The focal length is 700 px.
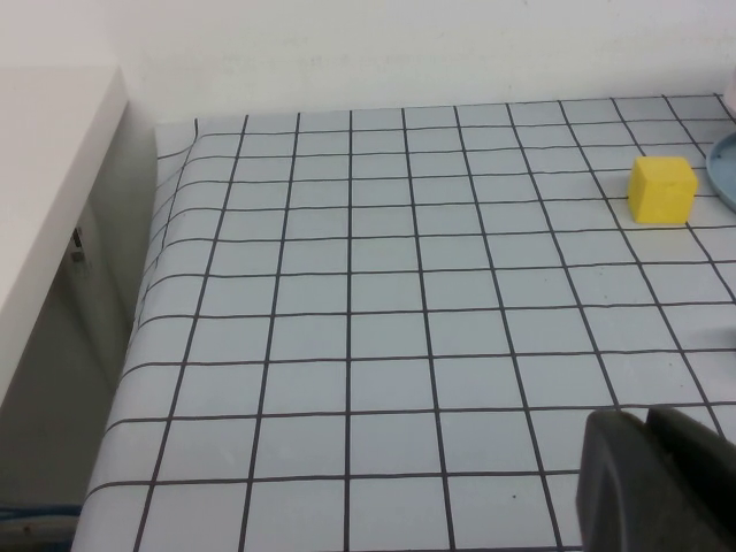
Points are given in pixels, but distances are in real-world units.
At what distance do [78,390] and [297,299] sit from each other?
0.514m

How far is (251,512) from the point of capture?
1.191 ft

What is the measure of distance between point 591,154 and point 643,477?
0.594m

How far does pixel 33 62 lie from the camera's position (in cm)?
69.1

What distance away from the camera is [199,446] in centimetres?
39.6

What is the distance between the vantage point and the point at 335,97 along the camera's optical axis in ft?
2.355

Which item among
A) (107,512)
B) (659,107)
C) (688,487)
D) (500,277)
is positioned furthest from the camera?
(659,107)

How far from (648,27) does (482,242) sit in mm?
314

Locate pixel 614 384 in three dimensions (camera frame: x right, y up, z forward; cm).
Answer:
(14.8, -6.1, 42.6)

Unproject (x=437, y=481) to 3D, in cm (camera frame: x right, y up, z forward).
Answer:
(3.6, -10.6, 37.6)

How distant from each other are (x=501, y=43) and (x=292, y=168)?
0.796ft

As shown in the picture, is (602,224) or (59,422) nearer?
(602,224)

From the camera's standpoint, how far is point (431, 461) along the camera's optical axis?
38.5 cm

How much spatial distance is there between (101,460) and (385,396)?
0.540 ft

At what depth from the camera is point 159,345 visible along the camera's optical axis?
461 mm

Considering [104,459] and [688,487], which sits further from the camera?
[104,459]

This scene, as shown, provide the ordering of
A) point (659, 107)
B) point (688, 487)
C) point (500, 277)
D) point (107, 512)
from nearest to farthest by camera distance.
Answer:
1. point (688, 487)
2. point (107, 512)
3. point (500, 277)
4. point (659, 107)

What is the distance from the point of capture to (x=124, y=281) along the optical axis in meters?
0.860

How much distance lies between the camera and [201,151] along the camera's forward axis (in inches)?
26.32

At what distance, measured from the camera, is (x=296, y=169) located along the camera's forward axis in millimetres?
636

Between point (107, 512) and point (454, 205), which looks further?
point (454, 205)

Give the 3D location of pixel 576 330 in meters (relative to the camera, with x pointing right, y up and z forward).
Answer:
(0.136, -0.031, 0.463)

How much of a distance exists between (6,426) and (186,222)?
1.611 feet
